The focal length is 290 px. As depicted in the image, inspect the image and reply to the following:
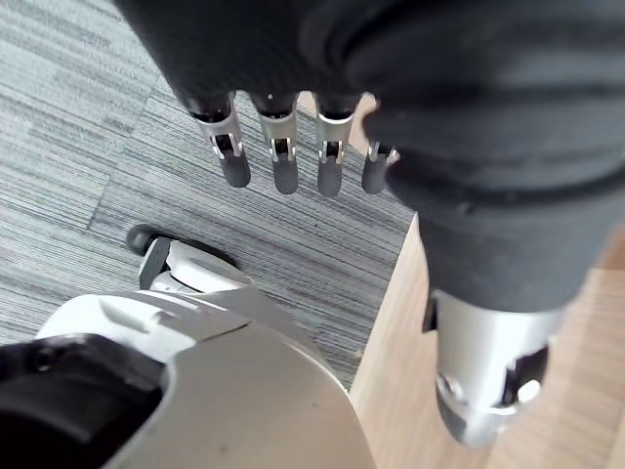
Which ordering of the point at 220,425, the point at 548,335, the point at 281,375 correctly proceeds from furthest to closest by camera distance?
the point at 281,375 > the point at 220,425 > the point at 548,335

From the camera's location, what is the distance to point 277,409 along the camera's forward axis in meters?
0.103

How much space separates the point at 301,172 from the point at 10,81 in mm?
496

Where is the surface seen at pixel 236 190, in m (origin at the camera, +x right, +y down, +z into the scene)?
(-0.163, -0.102, 0.568)

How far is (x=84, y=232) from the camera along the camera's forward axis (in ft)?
1.634

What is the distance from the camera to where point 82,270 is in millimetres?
497

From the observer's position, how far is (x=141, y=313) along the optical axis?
4.70 inches

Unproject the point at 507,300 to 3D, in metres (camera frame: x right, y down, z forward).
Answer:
(0.038, 0.012, 0.060)

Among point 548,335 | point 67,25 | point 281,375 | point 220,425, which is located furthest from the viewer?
point 67,25

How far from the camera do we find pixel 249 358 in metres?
0.119

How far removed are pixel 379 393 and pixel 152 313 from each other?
563mm

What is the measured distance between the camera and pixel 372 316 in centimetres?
64.7

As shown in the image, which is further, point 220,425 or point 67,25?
point 67,25

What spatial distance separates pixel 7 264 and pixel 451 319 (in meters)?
0.664

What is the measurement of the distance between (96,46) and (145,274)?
0.400 metres

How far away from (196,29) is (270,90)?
0.022 meters

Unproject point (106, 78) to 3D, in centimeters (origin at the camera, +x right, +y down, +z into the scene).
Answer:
(-37.0, -28.2, 50.9)

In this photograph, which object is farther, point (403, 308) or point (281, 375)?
point (403, 308)

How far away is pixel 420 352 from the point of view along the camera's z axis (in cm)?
60.6

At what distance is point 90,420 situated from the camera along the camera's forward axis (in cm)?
7.8

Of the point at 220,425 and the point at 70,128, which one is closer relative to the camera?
the point at 220,425

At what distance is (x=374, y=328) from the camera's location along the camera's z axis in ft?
2.096

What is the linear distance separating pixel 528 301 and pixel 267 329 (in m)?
0.119
